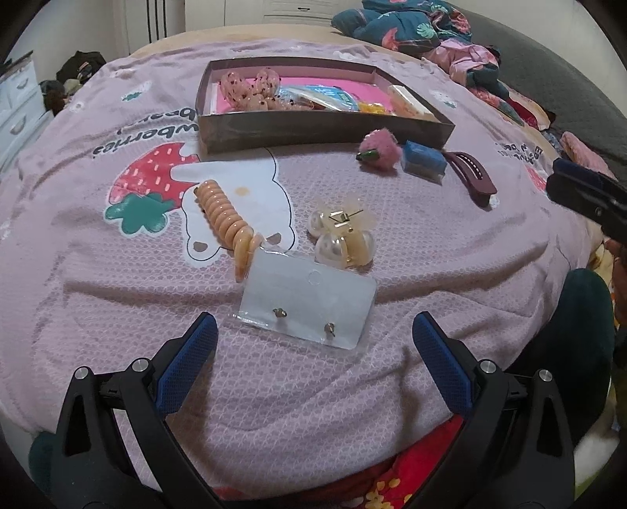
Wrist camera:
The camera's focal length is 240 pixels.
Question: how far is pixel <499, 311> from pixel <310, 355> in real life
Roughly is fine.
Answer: roughly 0.16 m

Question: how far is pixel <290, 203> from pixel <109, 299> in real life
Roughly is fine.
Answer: roughly 0.14 m

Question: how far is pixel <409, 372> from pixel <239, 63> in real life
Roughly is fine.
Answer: roughly 0.44 m

